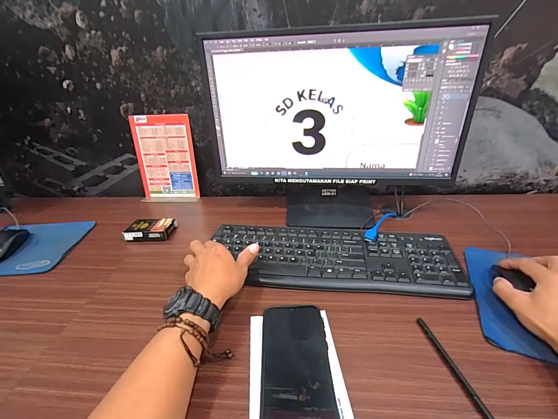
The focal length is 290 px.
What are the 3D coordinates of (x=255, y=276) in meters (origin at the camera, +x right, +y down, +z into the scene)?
(-0.038, 0.110, 0.469)

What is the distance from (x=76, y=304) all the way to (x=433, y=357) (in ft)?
1.69

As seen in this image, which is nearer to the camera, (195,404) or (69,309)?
(195,404)

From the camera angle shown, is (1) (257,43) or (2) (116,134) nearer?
(1) (257,43)

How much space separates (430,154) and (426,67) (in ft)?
0.53

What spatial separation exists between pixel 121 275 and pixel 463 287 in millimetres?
559

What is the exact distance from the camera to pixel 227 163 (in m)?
0.63

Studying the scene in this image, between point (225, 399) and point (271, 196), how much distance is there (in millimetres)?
502

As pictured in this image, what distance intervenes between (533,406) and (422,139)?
1.404ft

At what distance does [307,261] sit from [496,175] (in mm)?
568

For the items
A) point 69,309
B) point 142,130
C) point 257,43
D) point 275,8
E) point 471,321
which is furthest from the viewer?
point 142,130

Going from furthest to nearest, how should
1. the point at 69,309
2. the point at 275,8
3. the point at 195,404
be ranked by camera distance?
the point at 275,8, the point at 69,309, the point at 195,404

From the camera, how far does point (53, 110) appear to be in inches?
28.22

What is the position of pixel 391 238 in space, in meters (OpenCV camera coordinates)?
(0.207, 0.054, 0.527)

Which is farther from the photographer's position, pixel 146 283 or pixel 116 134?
pixel 116 134

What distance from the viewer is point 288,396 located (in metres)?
0.30

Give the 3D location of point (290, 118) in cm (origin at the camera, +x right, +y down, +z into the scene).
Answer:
(2.3, -18.1, 57.0)

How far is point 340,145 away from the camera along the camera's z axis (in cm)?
58.3

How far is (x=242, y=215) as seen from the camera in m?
0.68

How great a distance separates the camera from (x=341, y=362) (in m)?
0.34

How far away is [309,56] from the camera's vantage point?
51.4cm

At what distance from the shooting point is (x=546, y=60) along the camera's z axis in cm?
58.3

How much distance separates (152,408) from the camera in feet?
0.84
